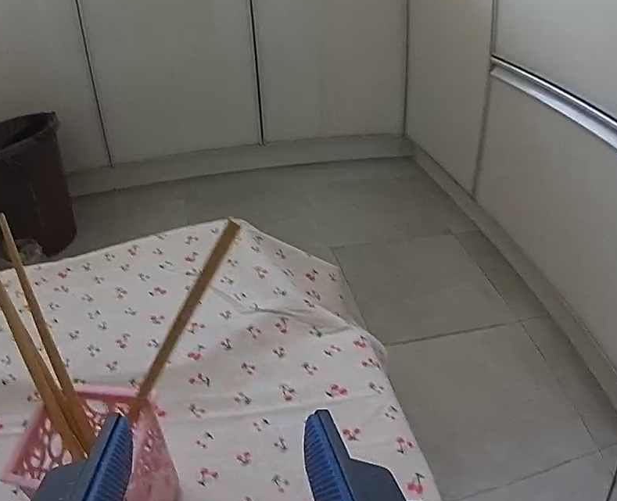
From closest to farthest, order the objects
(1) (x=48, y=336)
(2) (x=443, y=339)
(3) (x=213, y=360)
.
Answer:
(1) (x=48, y=336), (3) (x=213, y=360), (2) (x=443, y=339)

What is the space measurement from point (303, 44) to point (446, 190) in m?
0.510

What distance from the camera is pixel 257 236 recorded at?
576 millimetres

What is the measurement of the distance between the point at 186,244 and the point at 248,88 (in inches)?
28.90

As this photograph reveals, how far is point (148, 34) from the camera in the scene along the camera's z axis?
1025 millimetres

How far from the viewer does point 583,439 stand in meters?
0.628

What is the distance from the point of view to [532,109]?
770 mm

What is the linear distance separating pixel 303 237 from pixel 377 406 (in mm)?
703

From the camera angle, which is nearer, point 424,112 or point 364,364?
point 364,364

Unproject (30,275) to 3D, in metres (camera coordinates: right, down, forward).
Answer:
(-0.328, 0.024, 0.506)

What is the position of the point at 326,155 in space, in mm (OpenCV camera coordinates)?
(55, -268, 1344)

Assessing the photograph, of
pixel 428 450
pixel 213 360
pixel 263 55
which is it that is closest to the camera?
pixel 213 360

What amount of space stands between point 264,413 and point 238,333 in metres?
0.089

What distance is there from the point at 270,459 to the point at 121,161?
1.051 m

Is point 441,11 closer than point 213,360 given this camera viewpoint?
No

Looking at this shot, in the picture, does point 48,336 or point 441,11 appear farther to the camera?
point 441,11

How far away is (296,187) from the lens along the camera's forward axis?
4.134ft

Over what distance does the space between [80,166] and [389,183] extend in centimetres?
82.2

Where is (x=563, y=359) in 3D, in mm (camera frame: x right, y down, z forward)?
(469, 177, 770)

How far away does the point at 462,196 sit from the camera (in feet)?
3.766

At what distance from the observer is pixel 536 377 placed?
2.414ft

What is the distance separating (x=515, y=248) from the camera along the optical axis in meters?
0.952

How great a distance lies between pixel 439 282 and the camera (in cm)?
94.0
